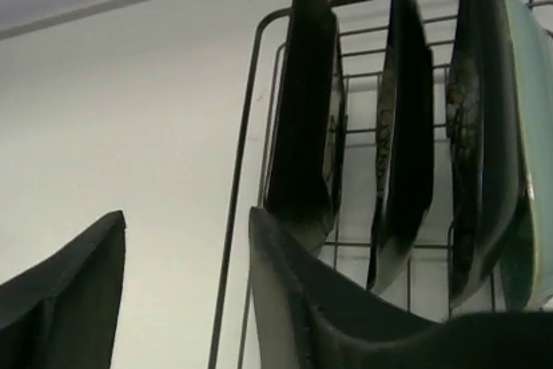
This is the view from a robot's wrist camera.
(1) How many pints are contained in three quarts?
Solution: Three quarts contain six pints.
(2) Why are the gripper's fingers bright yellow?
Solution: They are not yellow; they are dark.
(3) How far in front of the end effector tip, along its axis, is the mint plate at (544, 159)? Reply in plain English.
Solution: The approach-axis offset between the TCP and the mint plate at (544, 159) is 86 millimetres.
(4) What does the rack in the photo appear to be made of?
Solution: Metal wire
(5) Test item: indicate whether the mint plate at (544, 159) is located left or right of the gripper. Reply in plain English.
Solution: To bring the tool in line with the mint plate at (544, 159), nudge it right.
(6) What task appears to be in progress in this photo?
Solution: Handling dishes in a rack
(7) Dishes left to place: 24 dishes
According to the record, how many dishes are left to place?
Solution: There are 24 dishes left to place.
